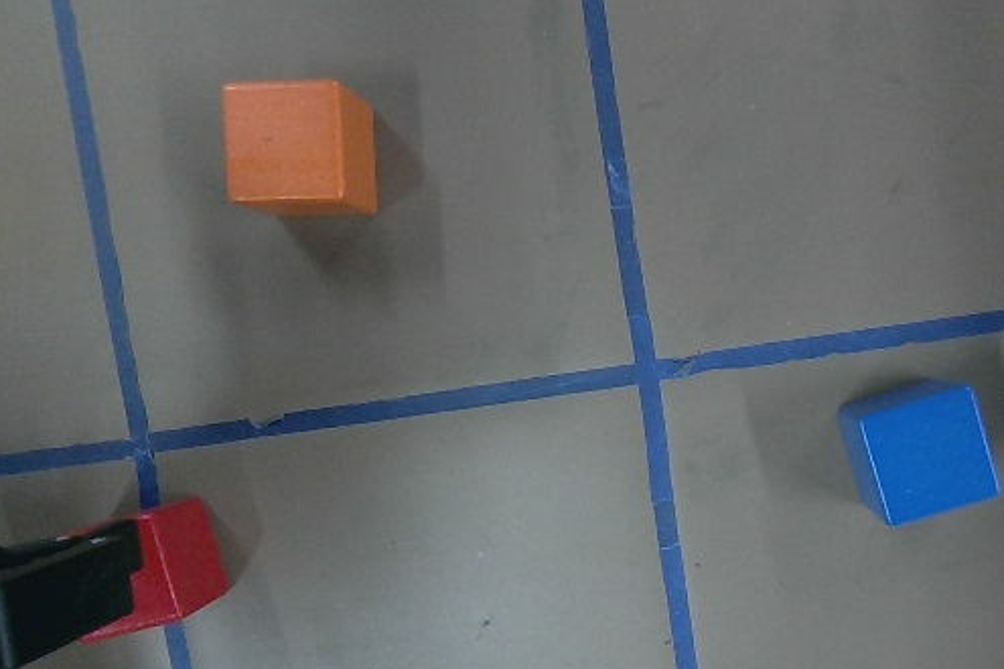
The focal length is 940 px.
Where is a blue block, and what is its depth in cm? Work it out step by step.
Location: (915, 436)
Edge pixels: (854, 469), (985, 431)
Size in pixels = sqrt((985 - 854)^2 + (469 - 431)^2) = 136 px
Physical size: about 5.7 cm
Distance from the camera = focal length * physical size / size in pixels = 940 * 5.7 / 136 = 39.4 cm
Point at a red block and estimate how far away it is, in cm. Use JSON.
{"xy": [181, 578], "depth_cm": 41.6}
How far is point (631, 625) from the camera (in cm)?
45.4
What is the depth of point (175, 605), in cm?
40.9
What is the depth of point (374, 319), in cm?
44.2
